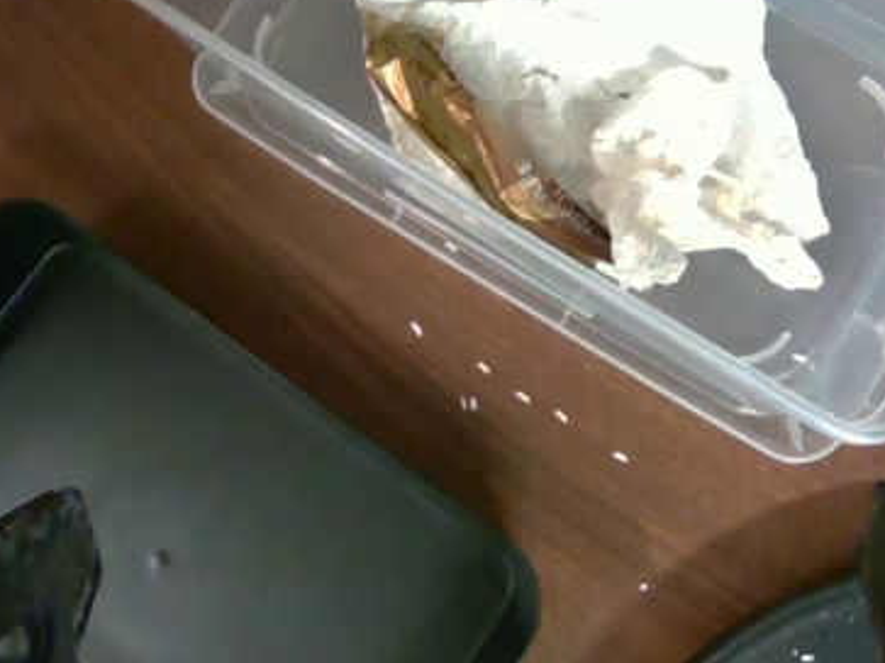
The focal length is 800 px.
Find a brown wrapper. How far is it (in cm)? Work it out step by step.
Position in the image: (415, 79)
Opposite edges: (459, 170), (502, 127)
Apparent size = sqrt((502 - 459)**2 + (170 - 127)**2) = 61 px
Real size ~ 2.5 cm
Distance from the camera = focal length * real size / apparent size = 800 * 2.5 / 61 = 32.8 cm
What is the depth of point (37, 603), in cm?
8.3
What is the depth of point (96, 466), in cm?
33.1
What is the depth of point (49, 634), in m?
0.085
